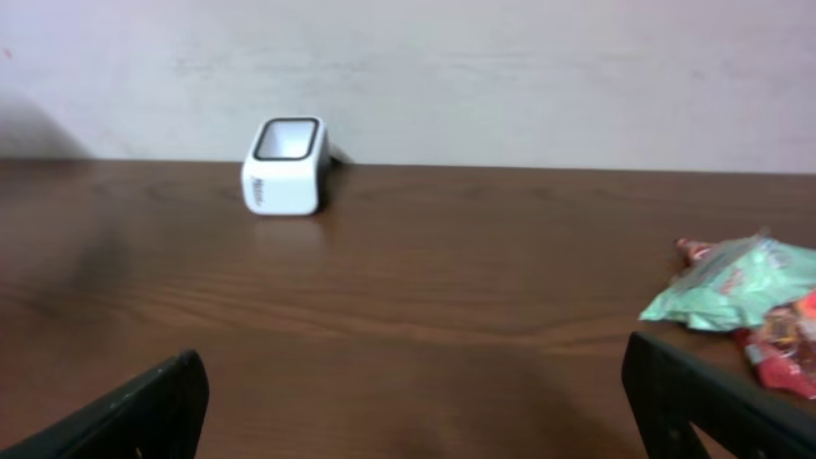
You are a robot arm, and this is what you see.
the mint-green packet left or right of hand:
Right.
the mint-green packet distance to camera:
308 millimetres.
